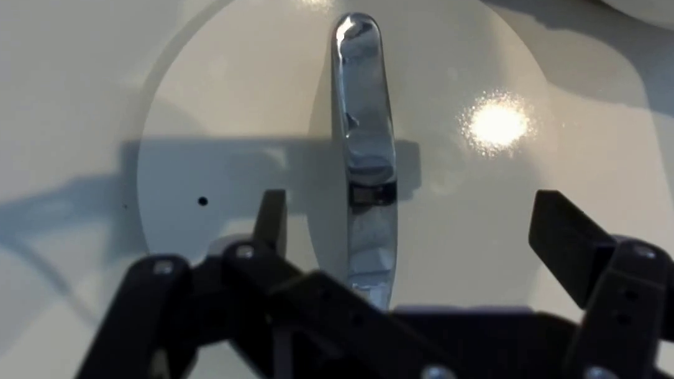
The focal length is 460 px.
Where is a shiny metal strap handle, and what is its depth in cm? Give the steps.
Location: (358, 64)
Edge pixels: (345, 162), (395, 159)
Size in pixels = √((395 − 345)² + (162 − 159)²) = 50 px
Physical size ≈ 2.2 cm
Distance from the camera = focal length × physical size ÷ size in pixels = 460 × 2.2 ÷ 50 = 20.2 cm
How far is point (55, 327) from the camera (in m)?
0.24
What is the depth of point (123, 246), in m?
0.23
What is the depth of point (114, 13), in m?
0.21
